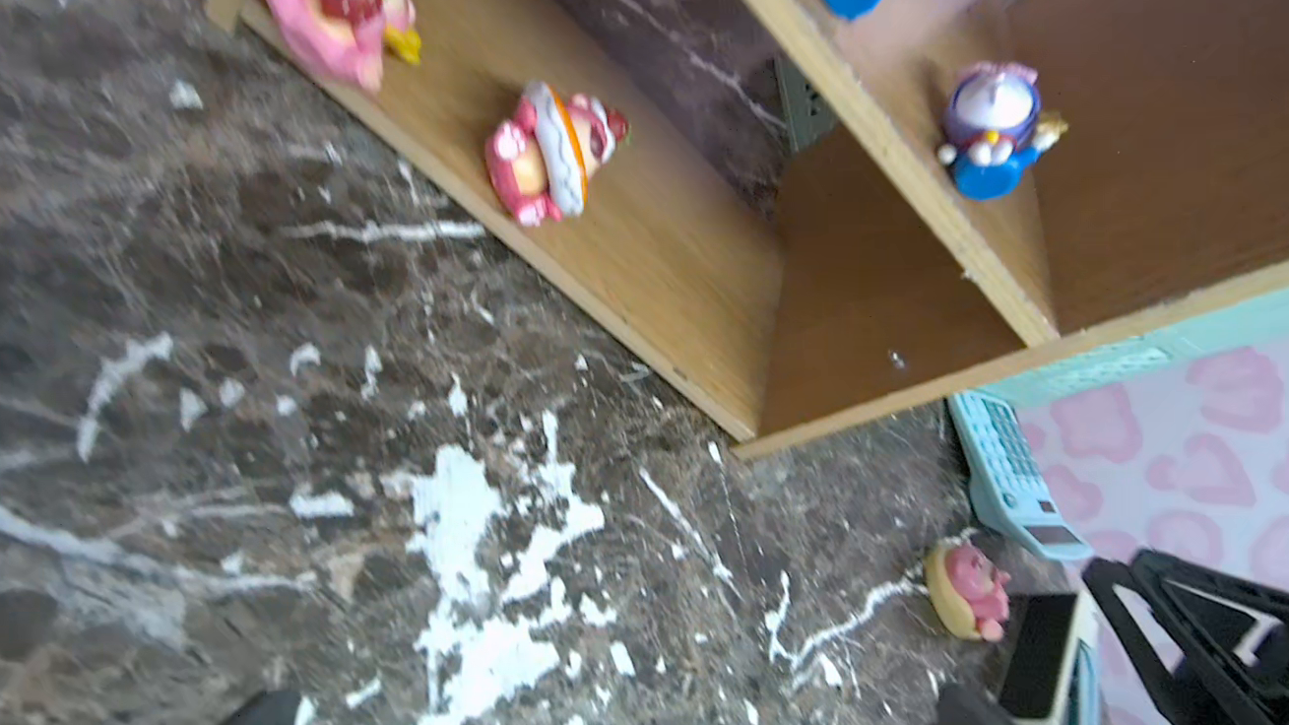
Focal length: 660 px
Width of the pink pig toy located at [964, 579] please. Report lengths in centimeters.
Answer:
5.0cm
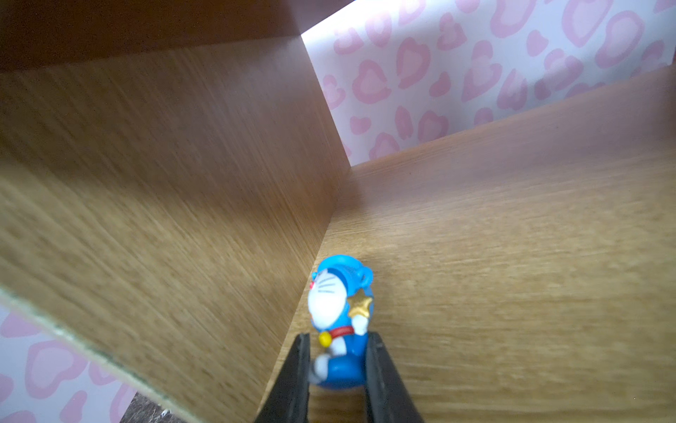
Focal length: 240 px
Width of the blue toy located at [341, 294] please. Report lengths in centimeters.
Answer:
2.2cm
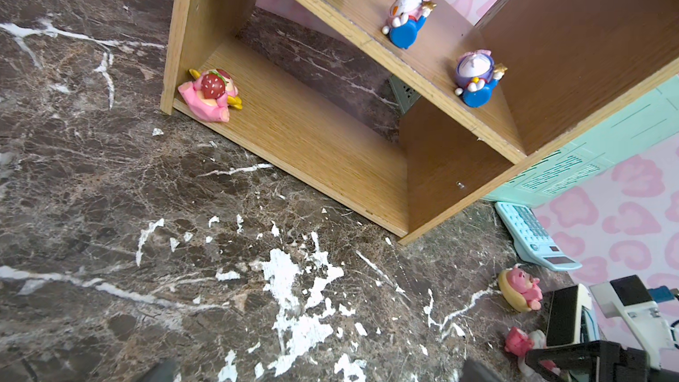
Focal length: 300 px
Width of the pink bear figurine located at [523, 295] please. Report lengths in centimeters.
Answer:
5.1cm
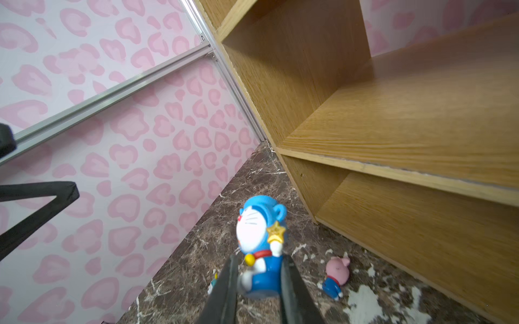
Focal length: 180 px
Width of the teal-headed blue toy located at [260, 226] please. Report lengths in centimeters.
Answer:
2.2cm
